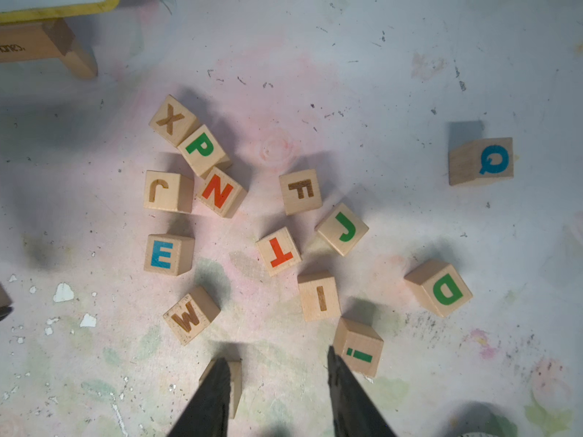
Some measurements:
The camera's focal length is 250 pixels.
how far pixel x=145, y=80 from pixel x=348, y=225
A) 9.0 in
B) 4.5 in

A) 9.0 in

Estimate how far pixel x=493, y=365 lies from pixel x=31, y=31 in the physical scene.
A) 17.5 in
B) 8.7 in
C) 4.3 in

A) 17.5 in

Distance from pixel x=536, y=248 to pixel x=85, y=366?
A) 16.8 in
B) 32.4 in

A) 16.8 in

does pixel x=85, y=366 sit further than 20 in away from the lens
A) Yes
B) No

B) No

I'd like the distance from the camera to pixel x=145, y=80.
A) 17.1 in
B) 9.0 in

B) 9.0 in

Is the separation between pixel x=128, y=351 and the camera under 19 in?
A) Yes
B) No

A) Yes

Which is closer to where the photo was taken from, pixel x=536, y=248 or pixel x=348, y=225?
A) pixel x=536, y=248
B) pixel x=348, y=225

B) pixel x=348, y=225

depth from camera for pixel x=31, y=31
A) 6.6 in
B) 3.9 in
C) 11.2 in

A) 6.6 in

